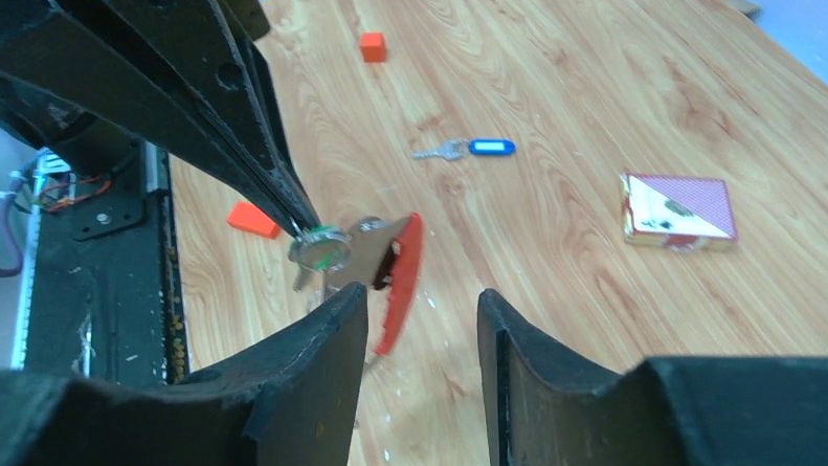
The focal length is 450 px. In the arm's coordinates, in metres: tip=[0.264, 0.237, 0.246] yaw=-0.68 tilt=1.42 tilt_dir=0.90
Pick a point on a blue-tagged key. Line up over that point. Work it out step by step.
Blue-tagged key: pixel (491, 147)
Going straight down, the gripper lands at: (441, 417)
Offset right in the picture: about 0.051 m
Offset up in the picture: about 0.261 m
Picture right, in the arm's axes = (cos(yaw), sin(yaw)) = (cos(-0.68), sin(-0.68)) = (0.778, -0.629)
Picture up, in the arm's axes = (-sin(yaw), cos(yaw)) = (0.629, 0.778)
Move = offset right * picture right + offset up * picture up = 0.051 * (0.778, -0.629) + 0.261 * (0.629, 0.778) = (0.204, 0.171) m
Target = tip + move = (0.264, 0.237) + (0.204, 0.171) = (0.468, 0.408) m
Length of the move = sqrt(0.204^2 + 0.171^2) = 0.266 m
Lined up before the move (within 0.02 m)? 0.266 >= 0.02, so no
